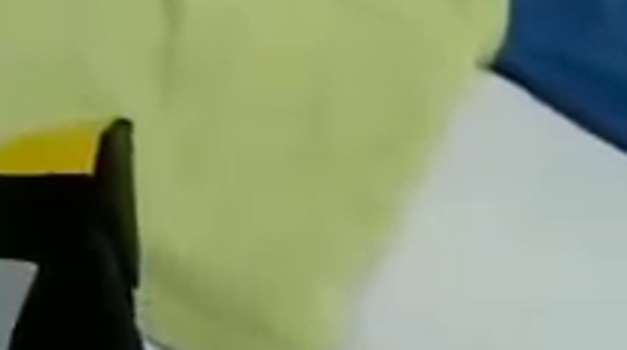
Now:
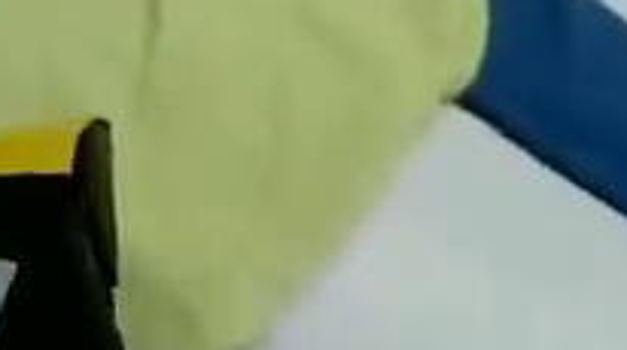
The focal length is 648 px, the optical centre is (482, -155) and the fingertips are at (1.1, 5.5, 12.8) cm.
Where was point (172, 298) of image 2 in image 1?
[229, 297]
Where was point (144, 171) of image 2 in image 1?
[183, 166]
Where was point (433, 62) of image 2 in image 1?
[462, 24]
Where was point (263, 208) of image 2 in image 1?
[307, 192]
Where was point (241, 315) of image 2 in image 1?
[325, 314]
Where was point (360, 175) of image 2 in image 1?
[402, 151]
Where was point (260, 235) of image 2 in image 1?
[308, 223]
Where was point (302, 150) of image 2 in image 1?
[339, 128]
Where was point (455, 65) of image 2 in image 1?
[483, 26]
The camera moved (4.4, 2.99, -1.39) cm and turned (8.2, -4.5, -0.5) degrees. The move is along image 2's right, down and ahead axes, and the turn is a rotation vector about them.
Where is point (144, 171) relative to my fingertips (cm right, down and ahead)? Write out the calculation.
Match in image 1: (183, 166)
Lens distortion: too large to triangulate
Depth: about 25.5 cm
Right of the camera: about -16.5 cm
Down from the camera: about 16.0 cm
From the fingertips = (right, down, depth) - fingertips = (-16.5, 16.0, 25.5) - (1.1, 5.5, 12.8) = (-17.6, 10.5, 12.7) cm
Would the fingertips close on that exact spot? no
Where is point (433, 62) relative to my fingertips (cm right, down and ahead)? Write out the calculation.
Match in image 1: (462, 24)
Lens distortion: small
Without the rotation = (462, 24) rotated by (-8.2, 4.5, 0.5) degrees = (511, 129)
Shift in x = 511 - 433 = 78 px
Pixels from centre = 511 - 482 = 29 px
Depth = (focal length * move right - pixels from centre * move ahead) / shift = (648 * 4.4 - 29 * (-1.39)) / 78 = (2851.2 - (-40.31)) / 78 = 2891.51 / 78 = 37.1 cm
Right of the camera: about -2.9 cm
Down from the camera: about 13.0 cm
From the fingertips = (right, down, depth) - fingertips = (-2.9, 13.0, 37.1) - (1.1, 5.5, 12.8) = (-4.0, 7.5, 24.3) cm
Would the fingertips close on that exact spot? no
